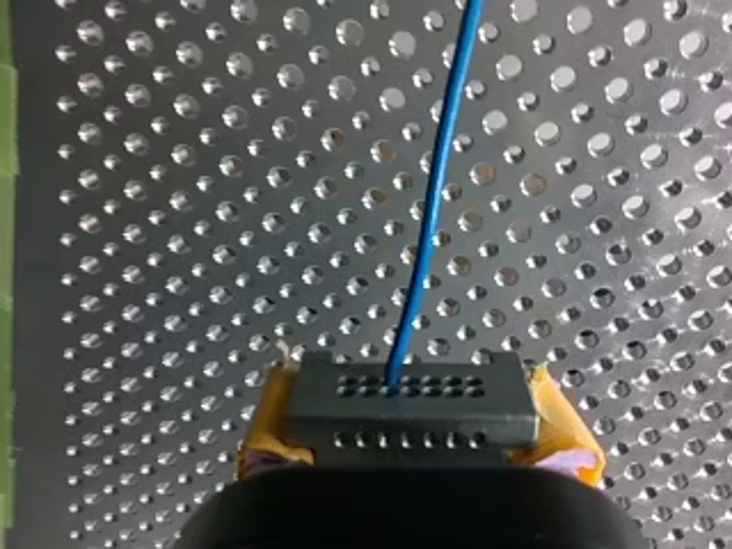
Checking: how far is the point at <67, 362> from my camera right now? A rough figure will do. -> Somewhere near 342 mm.
Which one is farther, camera-wise: the point at <630, 481> or the point at <730, 142>? -> The farther one is the point at <630, 481>.
When you look at this picture and think about how far things are from the camera, which would you say is nearer, the point at <431, 406> or the point at <309, 291>? -> The point at <431, 406> is nearer.
Does the point at <355, 88> lie farther from the camera than the point at <170, 291>? Yes or no? -> no
What's the spatial distance between the point at <431, 406> and the point at <630, 481>? A rough figure will do. -> Just about 238 mm.
Could you work out the distance between the point at <355, 88> and the point at <170, 291>? A rough figure will do. -> Just about 126 mm.
What's the 3D distance the point at <730, 142> to the point at <309, 291>? A rough figure will do. -> Straight line: 176 mm.
